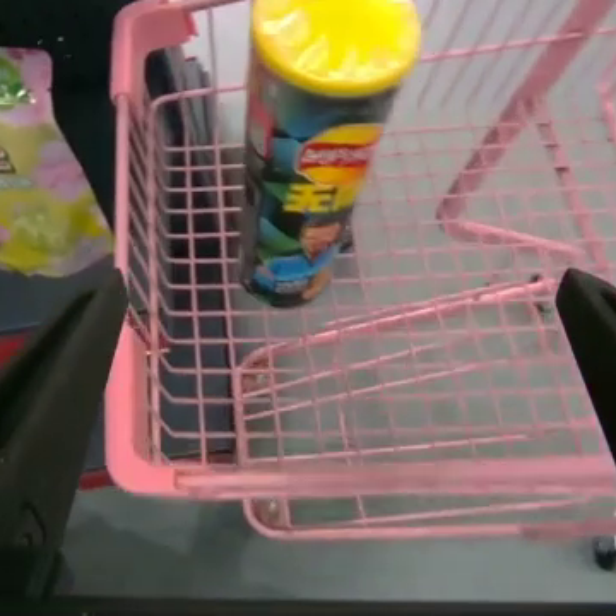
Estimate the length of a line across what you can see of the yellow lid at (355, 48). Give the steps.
Real span ≈ 6.5 cm
Edges: (257, 48), (418, 48)
Apparent span = 418 - 257 = 161 px
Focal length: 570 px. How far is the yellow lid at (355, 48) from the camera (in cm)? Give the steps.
Distance from the camera = focal length × real span / apparent span = 570 × 6.5 / 161 = 23.0 cm
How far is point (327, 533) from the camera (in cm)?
82.4
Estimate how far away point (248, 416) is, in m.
0.891
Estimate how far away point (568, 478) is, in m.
0.262
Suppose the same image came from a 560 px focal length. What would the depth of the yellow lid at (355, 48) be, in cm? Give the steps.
Distance from the camera = focal length × real span / apparent span = 560 × 6.5 / 161 = 22.6 cm
